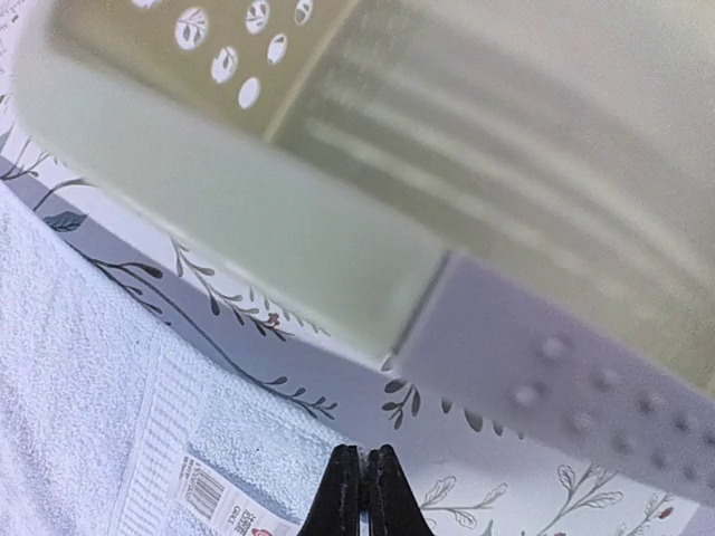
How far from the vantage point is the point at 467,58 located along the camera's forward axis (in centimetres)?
10.7

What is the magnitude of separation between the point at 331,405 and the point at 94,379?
0.094m

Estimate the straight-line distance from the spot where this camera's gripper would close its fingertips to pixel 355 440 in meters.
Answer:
0.020

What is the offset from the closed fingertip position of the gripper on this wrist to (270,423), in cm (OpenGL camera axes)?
(-3.0, 0.2, -1.9)

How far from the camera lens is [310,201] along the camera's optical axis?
29 mm

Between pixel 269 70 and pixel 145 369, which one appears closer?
pixel 269 70

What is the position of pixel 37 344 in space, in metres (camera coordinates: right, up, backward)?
(-0.139, -0.034, -0.121)

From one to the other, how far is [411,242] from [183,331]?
4.37 inches

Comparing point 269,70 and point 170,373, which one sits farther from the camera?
point 170,373

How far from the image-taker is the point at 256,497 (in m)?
0.111

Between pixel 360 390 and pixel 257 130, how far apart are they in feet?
0.275

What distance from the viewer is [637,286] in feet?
0.338

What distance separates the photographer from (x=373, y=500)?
0.069 metres

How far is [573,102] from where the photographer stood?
0.342 ft

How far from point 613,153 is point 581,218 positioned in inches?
1.07

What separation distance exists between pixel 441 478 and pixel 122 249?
136 millimetres

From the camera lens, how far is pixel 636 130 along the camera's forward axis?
102 millimetres

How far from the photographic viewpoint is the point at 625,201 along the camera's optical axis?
4.06 inches

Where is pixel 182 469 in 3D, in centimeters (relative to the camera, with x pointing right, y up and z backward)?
(-6.4, -7.4, -11.4)

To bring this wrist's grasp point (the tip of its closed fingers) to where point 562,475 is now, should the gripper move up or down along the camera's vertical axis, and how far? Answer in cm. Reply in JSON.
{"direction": "down", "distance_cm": 2.2}

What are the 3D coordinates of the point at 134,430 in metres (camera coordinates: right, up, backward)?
(-0.085, -0.062, -0.117)

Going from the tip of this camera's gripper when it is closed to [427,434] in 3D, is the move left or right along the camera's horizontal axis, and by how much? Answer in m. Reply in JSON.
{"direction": "right", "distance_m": 0.020}

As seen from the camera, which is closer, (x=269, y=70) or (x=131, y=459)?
(x=269, y=70)

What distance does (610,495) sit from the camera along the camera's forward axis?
0.346 ft

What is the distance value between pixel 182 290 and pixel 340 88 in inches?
3.25
